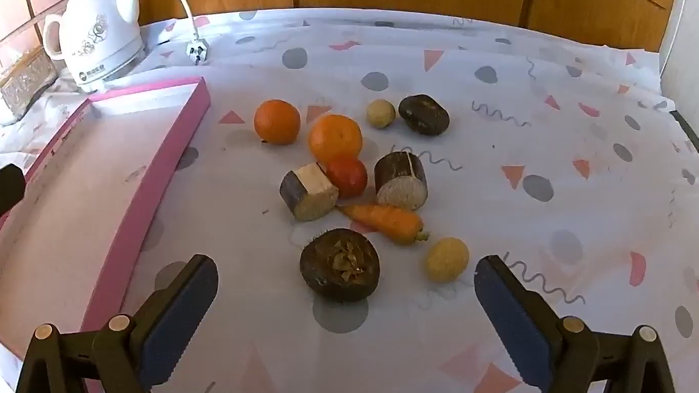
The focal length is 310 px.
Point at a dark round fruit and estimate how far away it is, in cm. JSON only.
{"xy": [339, 264], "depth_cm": 15.8}
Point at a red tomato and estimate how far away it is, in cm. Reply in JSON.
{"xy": [345, 172], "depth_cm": 21.1}
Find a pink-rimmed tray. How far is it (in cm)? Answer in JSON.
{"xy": [147, 124], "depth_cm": 28.4}
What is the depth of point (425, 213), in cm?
21.1
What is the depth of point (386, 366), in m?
0.135
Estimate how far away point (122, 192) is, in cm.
21.5
